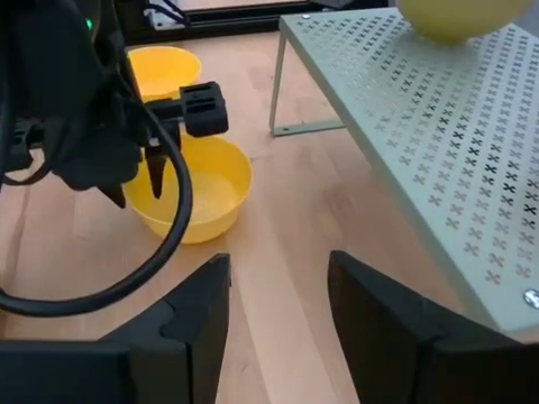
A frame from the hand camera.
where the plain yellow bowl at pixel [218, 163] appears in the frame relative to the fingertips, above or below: Above.
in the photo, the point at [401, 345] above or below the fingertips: Below.
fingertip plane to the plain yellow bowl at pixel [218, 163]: 27.2 centimetres.
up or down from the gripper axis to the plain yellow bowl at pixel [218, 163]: Down.
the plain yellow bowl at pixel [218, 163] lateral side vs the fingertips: Left.
